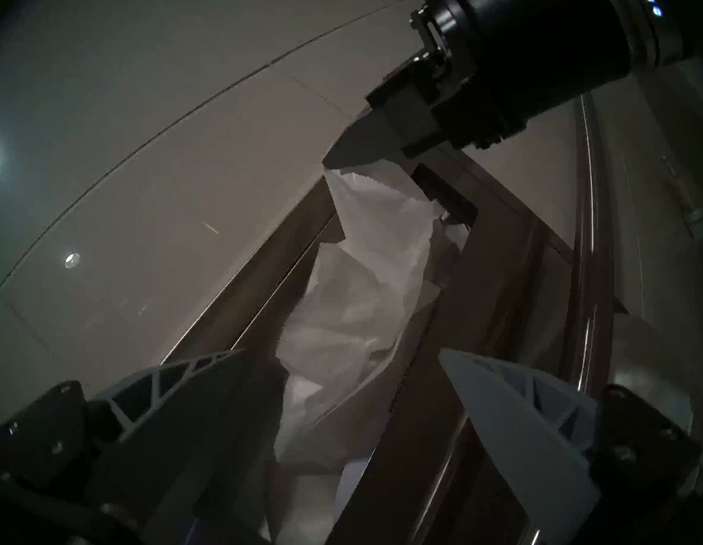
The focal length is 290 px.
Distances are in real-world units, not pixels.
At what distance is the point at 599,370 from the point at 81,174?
396 millimetres

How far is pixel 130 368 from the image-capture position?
0.145 m

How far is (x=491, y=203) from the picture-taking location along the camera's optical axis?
11.52 inches

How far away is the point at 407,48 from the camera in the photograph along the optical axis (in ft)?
1.198

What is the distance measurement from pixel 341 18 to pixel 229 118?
0.838 ft

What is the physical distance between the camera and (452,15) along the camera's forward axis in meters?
0.096

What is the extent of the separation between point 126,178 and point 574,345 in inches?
13.86

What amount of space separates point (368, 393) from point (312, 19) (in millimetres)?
421

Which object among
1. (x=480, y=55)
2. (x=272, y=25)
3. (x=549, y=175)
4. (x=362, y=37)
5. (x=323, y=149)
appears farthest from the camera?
(x=549, y=175)

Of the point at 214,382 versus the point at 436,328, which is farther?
the point at 436,328

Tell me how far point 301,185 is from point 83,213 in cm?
15.7

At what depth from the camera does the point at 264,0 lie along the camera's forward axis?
30.4cm

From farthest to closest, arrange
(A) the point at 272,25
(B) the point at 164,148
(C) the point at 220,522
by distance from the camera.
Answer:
(A) the point at 272,25 > (B) the point at 164,148 > (C) the point at 220,522

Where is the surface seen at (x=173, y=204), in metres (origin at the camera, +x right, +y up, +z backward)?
(-0.122, 0.047, -0.186)

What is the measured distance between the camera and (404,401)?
0.636 feet

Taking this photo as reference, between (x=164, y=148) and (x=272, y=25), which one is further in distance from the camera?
(x=272, y=25)

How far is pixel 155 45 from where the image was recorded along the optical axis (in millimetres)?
225

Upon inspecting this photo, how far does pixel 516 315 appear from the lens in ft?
0.853

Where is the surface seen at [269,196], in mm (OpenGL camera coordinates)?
(-62, 57, -214)

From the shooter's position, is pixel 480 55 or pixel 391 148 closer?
pixel 480 55

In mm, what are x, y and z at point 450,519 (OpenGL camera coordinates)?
(71, -173, -176)

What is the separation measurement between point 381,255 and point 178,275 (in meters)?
0.127

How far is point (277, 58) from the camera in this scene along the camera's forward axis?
27.0 centimetres
